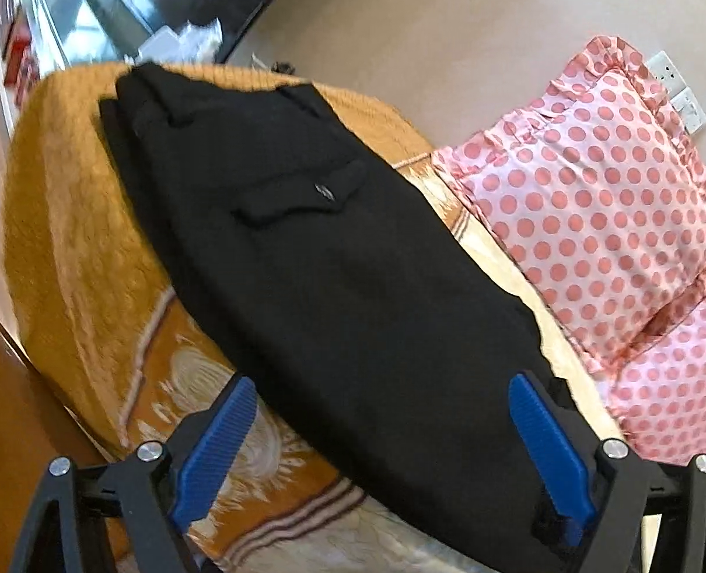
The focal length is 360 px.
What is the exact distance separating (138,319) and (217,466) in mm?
78

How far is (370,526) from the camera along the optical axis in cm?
12.4

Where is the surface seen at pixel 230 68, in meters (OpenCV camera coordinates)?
(-0.107, -0.182, 0.249)

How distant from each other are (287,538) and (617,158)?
625mm

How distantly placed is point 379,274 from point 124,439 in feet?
0.59

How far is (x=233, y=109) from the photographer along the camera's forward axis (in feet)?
0.54

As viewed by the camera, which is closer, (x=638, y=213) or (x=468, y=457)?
(x=468, y=457)

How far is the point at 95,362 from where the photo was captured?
157 mm

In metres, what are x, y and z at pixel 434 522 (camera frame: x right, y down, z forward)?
(0.032, 0.099, 0.124)

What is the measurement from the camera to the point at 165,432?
0.15 meters

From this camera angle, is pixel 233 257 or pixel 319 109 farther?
pixel 319 109

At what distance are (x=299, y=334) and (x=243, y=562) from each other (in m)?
0.16

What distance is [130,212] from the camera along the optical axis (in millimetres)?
123

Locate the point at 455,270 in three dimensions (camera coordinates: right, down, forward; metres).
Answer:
(0.076, -0.012, 0.260)

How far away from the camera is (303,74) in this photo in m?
0.67

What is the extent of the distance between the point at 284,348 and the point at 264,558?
0.14m

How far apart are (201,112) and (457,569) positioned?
0.25 m

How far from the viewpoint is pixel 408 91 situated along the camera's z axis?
1.991 ft

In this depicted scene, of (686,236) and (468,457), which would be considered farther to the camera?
(686,236)

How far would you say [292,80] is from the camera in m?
0.33

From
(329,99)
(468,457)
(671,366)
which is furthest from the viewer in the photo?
(671,366)

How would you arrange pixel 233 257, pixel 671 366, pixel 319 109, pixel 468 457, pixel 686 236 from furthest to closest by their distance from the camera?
pixel 671 366
pixel 686 236
pixel 319 109
pixel 468 457
pixel 233 257

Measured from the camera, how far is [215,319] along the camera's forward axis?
0.11 meters
